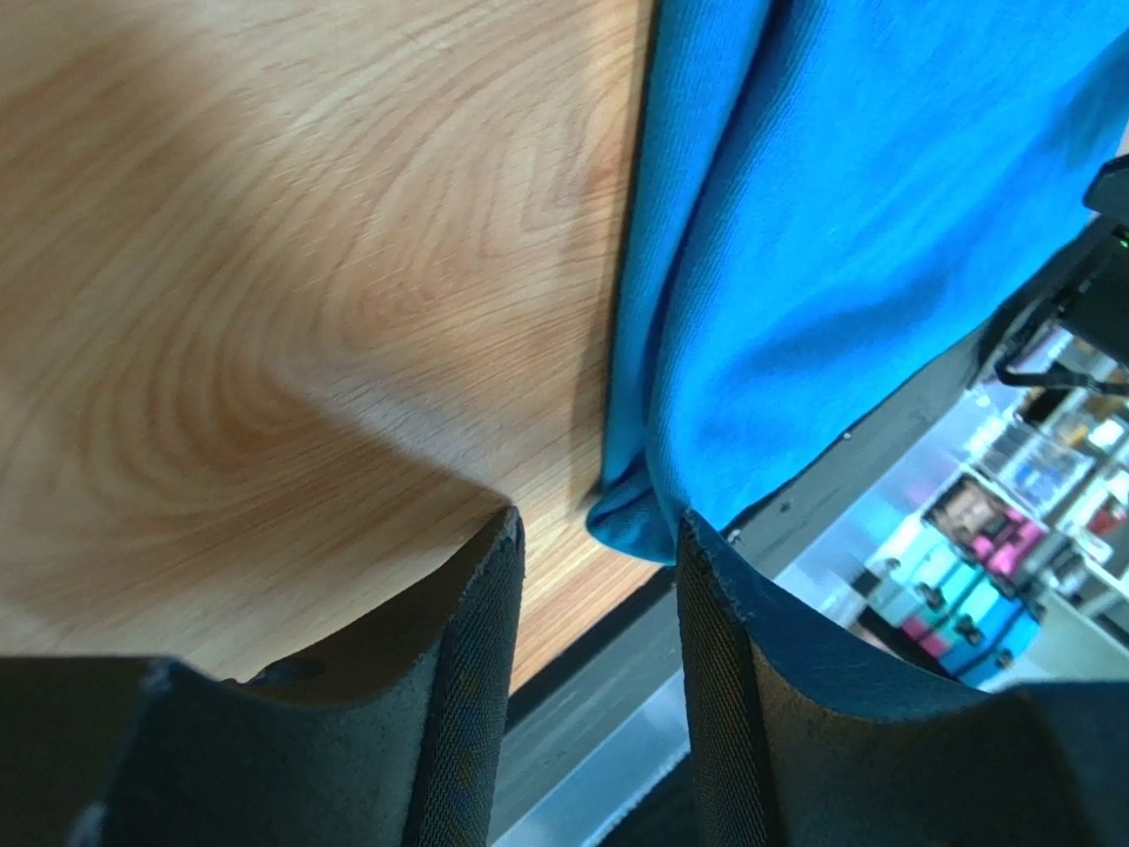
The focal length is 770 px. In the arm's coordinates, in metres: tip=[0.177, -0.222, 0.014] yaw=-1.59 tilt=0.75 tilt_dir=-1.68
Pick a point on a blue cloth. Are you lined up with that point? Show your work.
Blue cloth: pixel (879, 133)
Spot straight below the gripper: (552, 486)
Gap right in the image ≈ 0.066 m
Gap up in the image ≈ 0.057 m
Image right, in the arm's axes = (cos(yaw), sin(yaw)) = (cos(-1.59), sin(-1.59)) = (-0.019, -1.000)
Image up, in the arm's axes = (-sin(yaw), cos(yaw)) = (1.000, -0.019)
Move = gap right × image right + gap up × image up = 0.066 × (-0.019, -1.000) + 0.057 × (1.000, -0.019) = (0.056, -0.067) m
New position = tip + move = (0.177, -0.222) + (0.056, -0.067) = (0.233, -0.289) m
Length of the move = √(0.056² + (-0.067)²) = 0.087 m
Lined up (within 0.02 m)? 0.087 ≥ 0.02, so no
